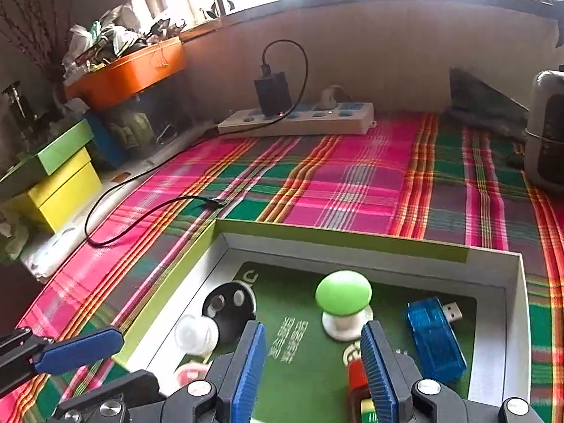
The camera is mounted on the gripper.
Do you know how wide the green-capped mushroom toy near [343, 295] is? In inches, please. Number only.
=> 1.1
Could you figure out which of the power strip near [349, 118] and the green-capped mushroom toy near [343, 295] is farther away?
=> power strip
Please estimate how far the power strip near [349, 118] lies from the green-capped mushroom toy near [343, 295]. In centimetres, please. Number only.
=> 30.9
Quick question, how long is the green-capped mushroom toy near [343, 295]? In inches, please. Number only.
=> 1.8
